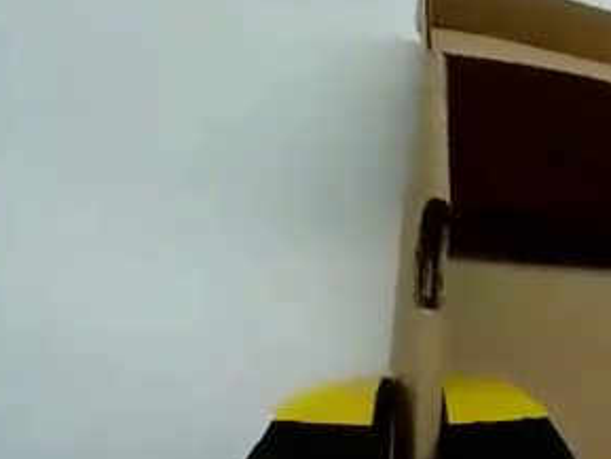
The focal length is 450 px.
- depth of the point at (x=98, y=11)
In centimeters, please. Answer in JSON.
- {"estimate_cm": 34.0}
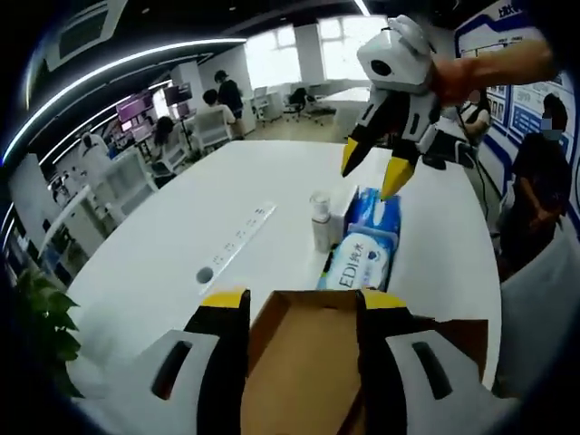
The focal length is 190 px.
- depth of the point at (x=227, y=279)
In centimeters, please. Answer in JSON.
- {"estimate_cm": 34.8}
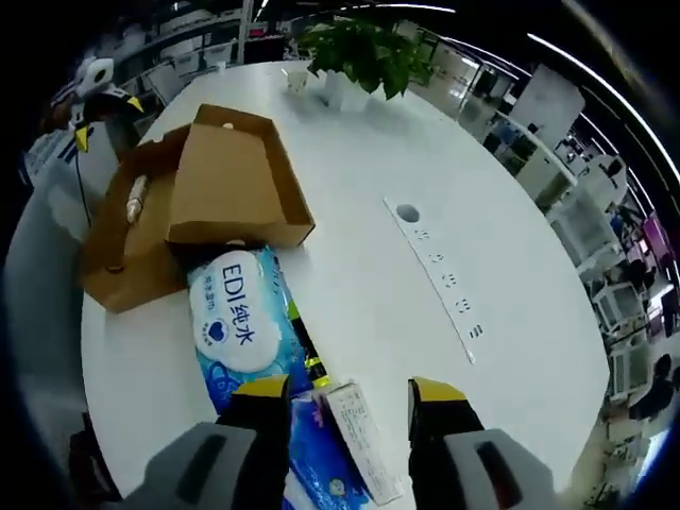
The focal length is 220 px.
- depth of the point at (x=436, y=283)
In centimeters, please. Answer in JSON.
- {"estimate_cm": 30.0}
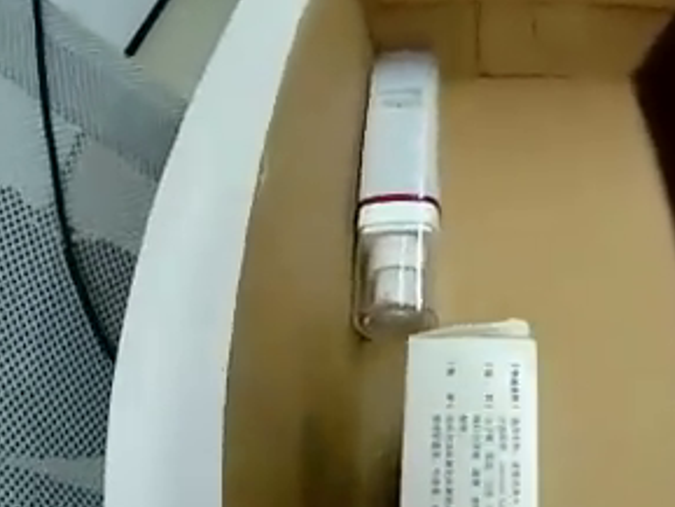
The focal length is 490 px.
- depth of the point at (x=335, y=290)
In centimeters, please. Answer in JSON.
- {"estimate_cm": 15.1}
